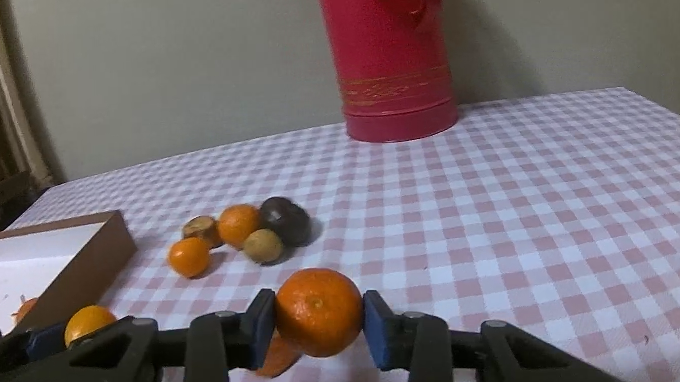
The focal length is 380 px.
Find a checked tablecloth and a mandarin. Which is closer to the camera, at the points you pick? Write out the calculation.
Checked tablecloth: at (557, 220), depth ≈ 23.2 cm
Mandarin: at (319, 311), depth ≈ 12.3 cm
Comparison: 12.3 < 23.2
Closer to the camera: mandarin
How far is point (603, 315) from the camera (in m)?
0.15
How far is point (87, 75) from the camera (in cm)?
60.8
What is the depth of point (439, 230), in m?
0.26
